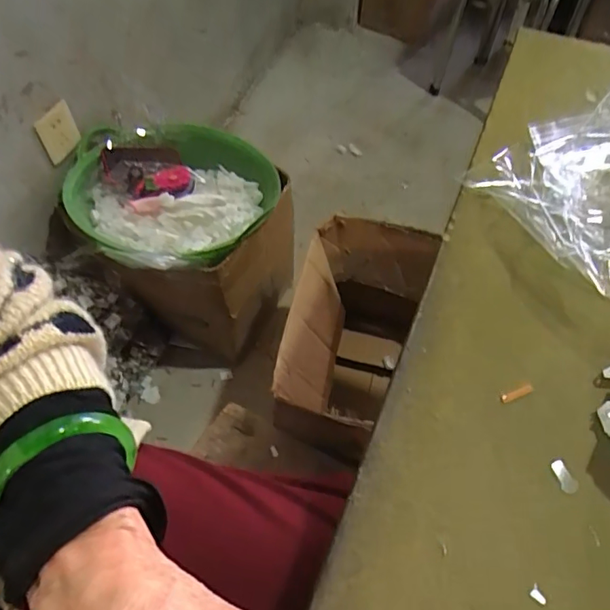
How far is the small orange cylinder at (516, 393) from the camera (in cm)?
31.0
